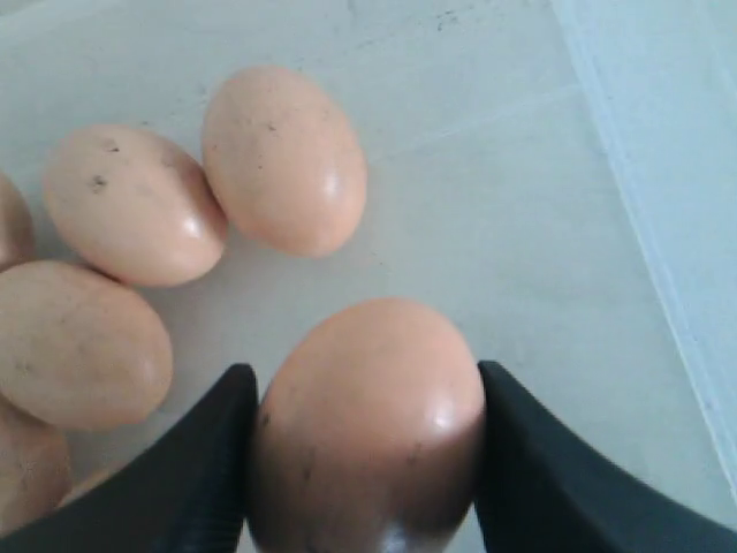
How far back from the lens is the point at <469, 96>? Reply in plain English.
The point at <469, 96> sits 18.9 centimetres from the camera.

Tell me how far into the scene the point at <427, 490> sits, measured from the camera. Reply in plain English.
In camera coordinates, the point at <427, 490> has a depth of 8.5 centimetres.

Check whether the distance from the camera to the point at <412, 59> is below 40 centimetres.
Yes

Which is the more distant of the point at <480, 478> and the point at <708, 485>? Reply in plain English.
Between the point at <480, 478> and the point at <708, 485>, the more distant from the lens is the point at <708, 485>.

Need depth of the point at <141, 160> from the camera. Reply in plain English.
The point at <141, 160> has a depth from the camera of 15.5 centimetres.

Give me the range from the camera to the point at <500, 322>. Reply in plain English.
The depth at the point at <500, 322> is 17.7 centimetres.

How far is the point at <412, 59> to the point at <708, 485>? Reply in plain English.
The Euclidean distance from the point at <412, 59> to the point at <708, 485> measures 15.7 centimetres.

